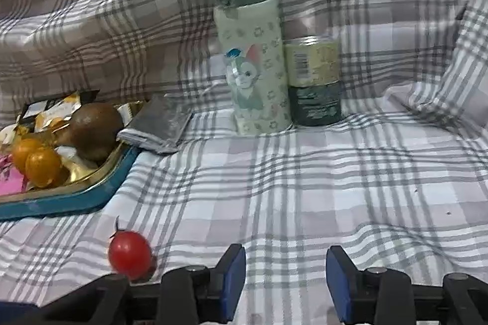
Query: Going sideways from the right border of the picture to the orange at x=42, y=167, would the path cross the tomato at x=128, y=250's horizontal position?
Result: Yes
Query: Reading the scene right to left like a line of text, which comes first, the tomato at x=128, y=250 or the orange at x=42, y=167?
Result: The tomato
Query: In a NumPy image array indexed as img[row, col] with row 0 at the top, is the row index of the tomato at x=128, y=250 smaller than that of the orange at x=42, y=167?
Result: No
